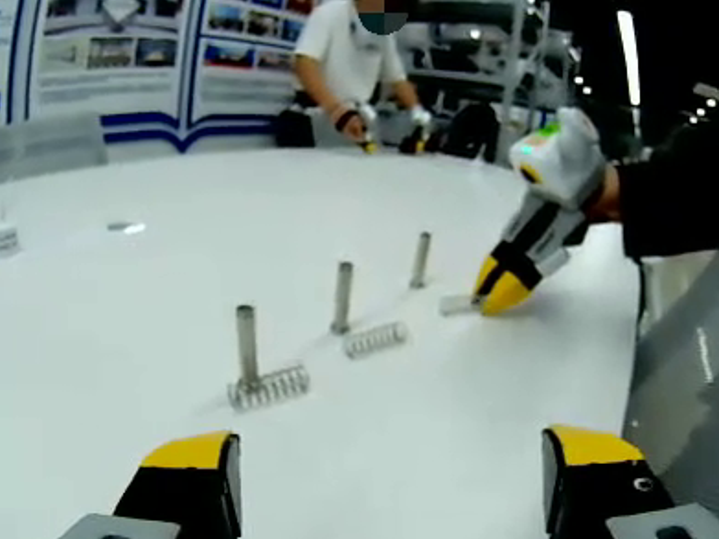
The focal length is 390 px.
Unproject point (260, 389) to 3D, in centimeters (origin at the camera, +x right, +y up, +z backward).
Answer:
(-6.4, -7.7, -23.8)

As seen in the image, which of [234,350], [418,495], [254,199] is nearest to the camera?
[418,495]

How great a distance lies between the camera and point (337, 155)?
1333 millimetres

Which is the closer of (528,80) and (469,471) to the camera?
(469,471)

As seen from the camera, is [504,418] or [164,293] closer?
[504,418]

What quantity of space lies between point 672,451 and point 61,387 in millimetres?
426

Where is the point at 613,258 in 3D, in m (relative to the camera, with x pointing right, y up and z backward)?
(0.449, 0.016, -0.587)

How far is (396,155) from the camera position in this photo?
1.480 m

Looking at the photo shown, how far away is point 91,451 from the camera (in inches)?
6.44

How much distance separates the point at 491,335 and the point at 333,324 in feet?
0.461

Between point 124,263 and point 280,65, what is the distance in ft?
8.104

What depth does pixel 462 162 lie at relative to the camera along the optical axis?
5.002ft

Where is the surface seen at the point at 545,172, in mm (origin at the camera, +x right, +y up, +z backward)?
(156, 82, -295)

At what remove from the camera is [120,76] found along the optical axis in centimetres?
164.0

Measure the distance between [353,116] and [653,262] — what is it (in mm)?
1056

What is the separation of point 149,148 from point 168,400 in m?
2.208

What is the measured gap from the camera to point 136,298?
31.8 centimetres

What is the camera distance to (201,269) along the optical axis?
38.9 cm

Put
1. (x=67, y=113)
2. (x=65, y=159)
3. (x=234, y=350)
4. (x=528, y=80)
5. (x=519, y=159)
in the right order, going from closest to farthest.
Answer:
(x=234, y=350)
(x=519, y=159)
(x=65, y=159)
(x=67, y=113)
(x=528, y=80)

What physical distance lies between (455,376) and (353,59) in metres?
1.394

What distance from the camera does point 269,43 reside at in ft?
7.407

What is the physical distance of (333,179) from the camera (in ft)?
2.944

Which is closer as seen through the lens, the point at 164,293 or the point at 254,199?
the point at 164,293
